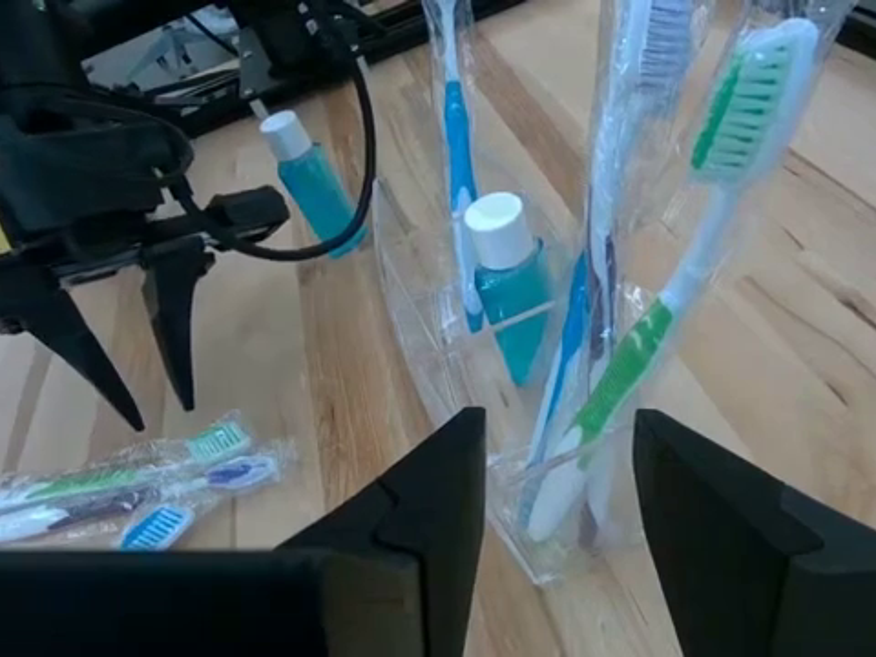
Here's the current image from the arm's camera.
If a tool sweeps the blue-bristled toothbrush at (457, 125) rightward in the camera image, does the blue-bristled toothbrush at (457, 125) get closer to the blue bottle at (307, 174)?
no
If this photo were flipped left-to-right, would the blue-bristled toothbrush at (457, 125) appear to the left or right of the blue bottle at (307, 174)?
left
